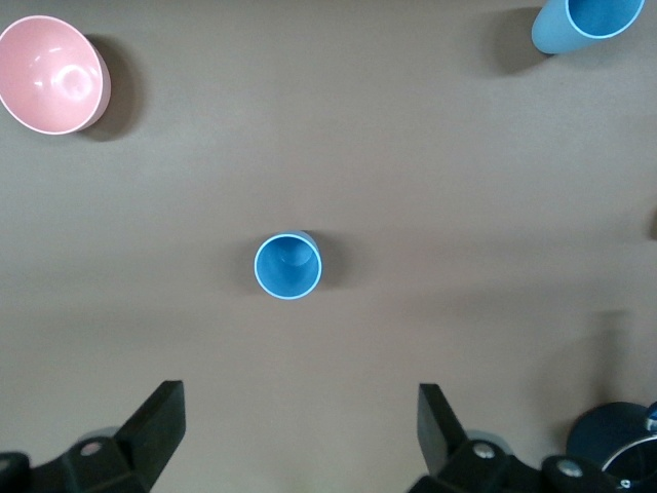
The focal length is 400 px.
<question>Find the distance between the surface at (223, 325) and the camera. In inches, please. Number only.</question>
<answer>23.3</answer>
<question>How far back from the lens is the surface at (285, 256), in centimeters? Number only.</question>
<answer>55.8</answer>
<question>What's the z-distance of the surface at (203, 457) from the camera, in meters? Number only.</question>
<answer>0.640</answer>
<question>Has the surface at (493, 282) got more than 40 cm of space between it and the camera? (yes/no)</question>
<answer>yes</answer>
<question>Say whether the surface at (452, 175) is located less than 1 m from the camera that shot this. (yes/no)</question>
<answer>yes</answer>
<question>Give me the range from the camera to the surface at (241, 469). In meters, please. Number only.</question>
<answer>0.643</answer>
